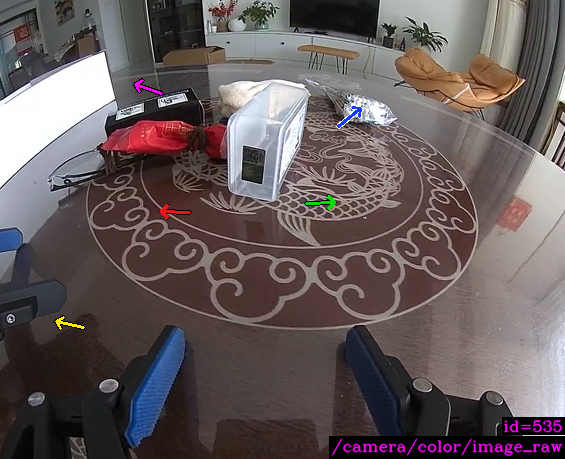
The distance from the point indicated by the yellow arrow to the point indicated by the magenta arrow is 52.3 cm.
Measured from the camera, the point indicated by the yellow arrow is 11.4 cm away.
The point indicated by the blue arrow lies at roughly 27.3 cm from the camera.
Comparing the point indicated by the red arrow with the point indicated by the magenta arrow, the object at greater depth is the point indicated by the magenta arrow.
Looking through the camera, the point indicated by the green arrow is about 19.1 cm away.
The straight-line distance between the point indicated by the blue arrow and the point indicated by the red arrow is 22.9 cm.
